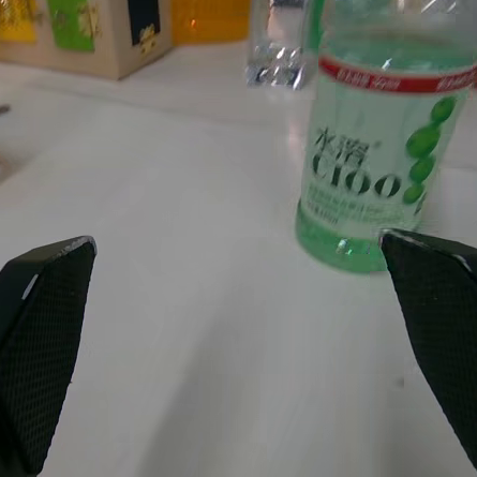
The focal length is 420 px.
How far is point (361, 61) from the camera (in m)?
0.162
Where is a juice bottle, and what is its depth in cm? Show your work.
Location: (379, 145)
Endpoints: (315, 91), (455, 124)
Apparent span = sqrt((455 - 315)**2 + (124 - 91)**2) = 144 px
Real span ~ 5.8 cm
Depth = focal length * real span / apparent span = 420 * 5.8 / 144 = 16.9 cm
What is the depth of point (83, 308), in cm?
9.5
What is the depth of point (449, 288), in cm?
7.5
